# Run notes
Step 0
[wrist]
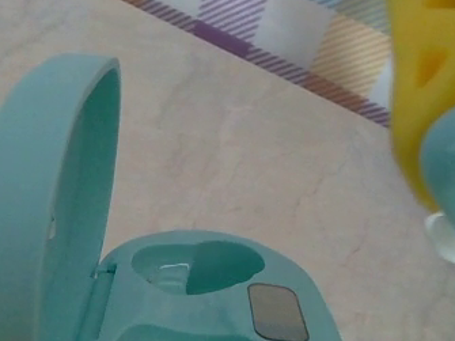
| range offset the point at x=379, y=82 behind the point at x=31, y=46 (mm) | 149 |
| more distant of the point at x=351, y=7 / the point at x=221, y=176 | point at x=351, y=7 |
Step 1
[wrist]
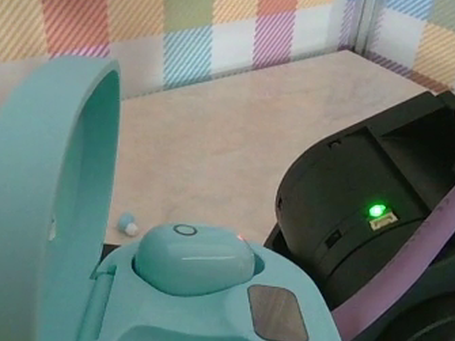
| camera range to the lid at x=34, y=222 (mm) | 47 |
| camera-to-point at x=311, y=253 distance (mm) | 160 |
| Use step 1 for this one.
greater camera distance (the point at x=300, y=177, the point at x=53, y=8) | point at x=53, y=8 |
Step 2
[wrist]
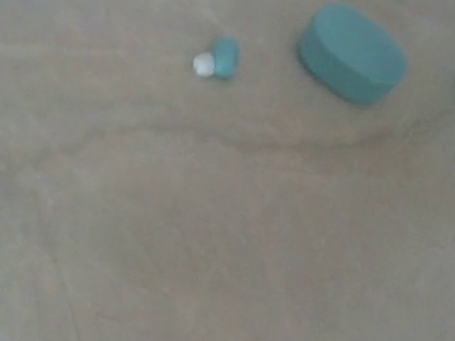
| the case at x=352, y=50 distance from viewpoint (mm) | 291 |
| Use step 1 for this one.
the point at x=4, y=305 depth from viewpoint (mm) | 49 |
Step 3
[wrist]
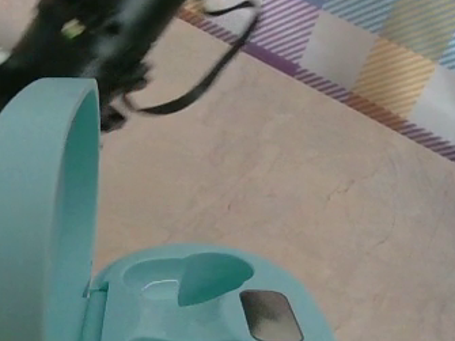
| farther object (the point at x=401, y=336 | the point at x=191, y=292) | point at x=401, y=336 |
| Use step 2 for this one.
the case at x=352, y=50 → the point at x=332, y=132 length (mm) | 45 |
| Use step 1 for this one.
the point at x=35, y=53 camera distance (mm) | 682 |
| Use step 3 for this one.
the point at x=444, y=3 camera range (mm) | 687 |
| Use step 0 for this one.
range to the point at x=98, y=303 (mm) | 81 |
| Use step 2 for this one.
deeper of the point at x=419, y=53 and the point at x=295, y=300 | point at x=419, y=53 |
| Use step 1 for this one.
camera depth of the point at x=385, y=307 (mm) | 124 |
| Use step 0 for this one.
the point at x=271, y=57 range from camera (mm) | 759 |
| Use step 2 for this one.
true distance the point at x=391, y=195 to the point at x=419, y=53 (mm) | 111 |
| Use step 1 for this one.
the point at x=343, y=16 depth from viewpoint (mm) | 1011 |
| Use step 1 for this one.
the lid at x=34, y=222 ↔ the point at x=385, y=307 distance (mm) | 98 |
